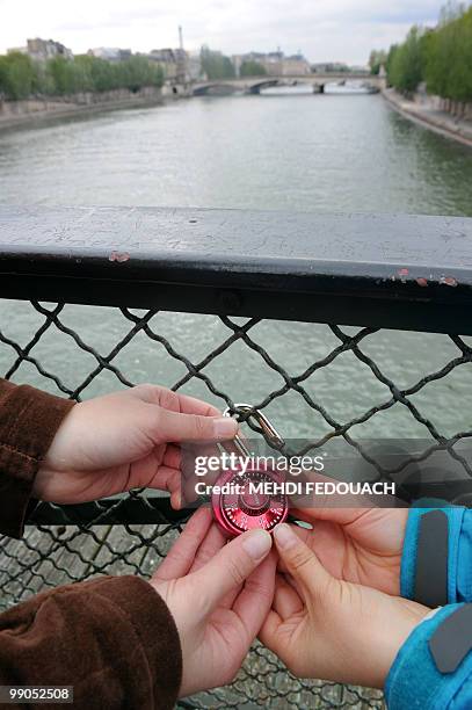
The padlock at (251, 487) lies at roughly 0.62 m from the camera.
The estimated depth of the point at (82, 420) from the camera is 0.61 m.
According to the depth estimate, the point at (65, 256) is 0.58 m from the camera.
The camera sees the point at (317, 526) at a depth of 0.63 m.
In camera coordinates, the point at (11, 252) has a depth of 0.59 m.
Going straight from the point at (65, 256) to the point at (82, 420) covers 0.10 m.
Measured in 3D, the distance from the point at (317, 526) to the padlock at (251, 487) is 0.05 m.
